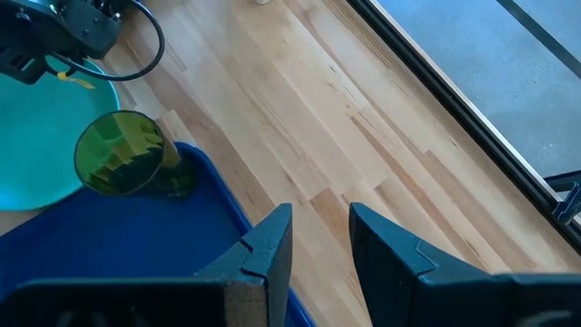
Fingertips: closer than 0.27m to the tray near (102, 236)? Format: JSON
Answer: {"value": false}
